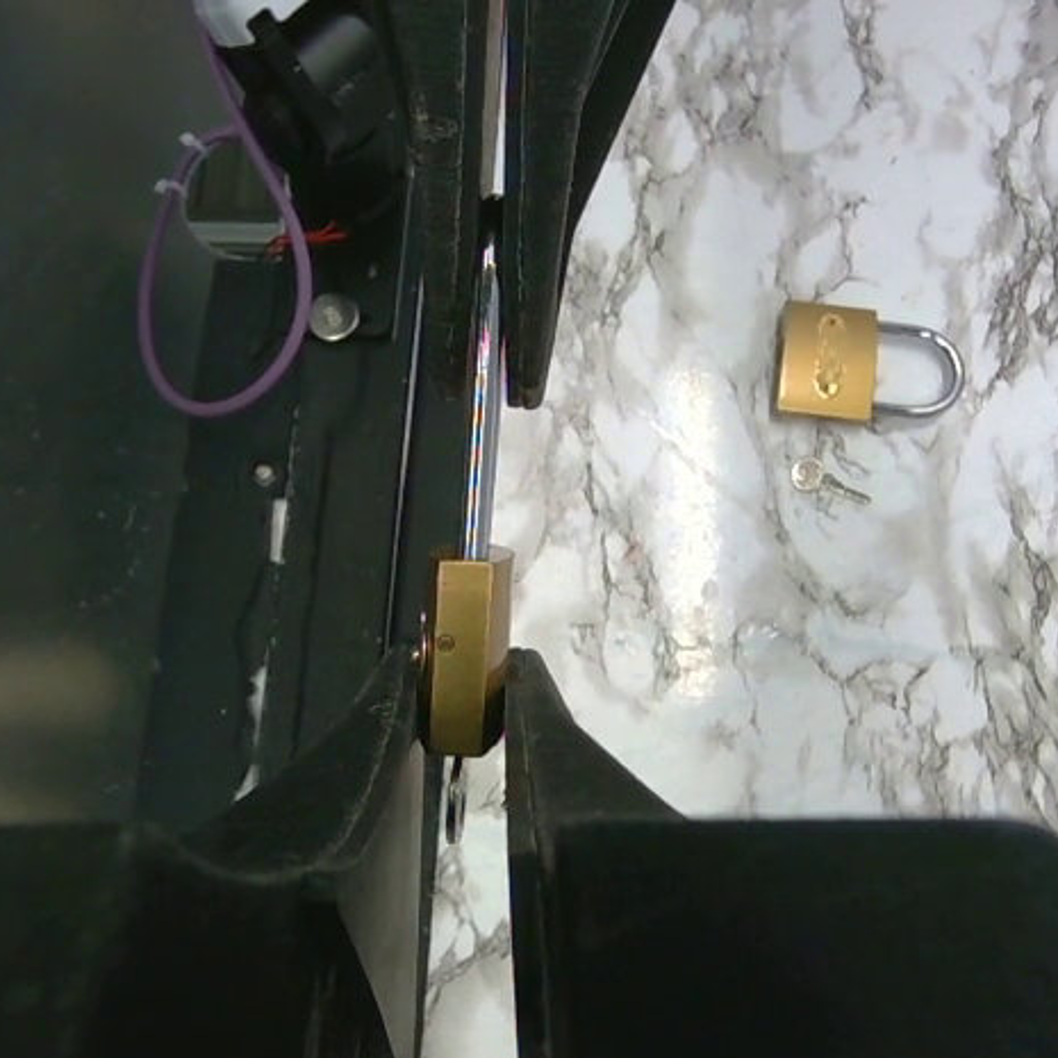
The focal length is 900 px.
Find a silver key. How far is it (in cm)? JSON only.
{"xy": [806, 476], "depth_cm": 48.6}
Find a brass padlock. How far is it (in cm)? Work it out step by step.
Position in the image: (827, 340)
Opposite edges: (779, 355), (964, 377)
Size in the image = sqrt((964 - 779)**2 + (377 - 355)**2) = 186 px
Actual size ~ 10.2 cm
Depth = focal length * actual size / size in the image = 900 * 10.2 / 186 = 49.4 cm
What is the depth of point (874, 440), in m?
0.49
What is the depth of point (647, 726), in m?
0.46
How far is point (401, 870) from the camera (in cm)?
10.0
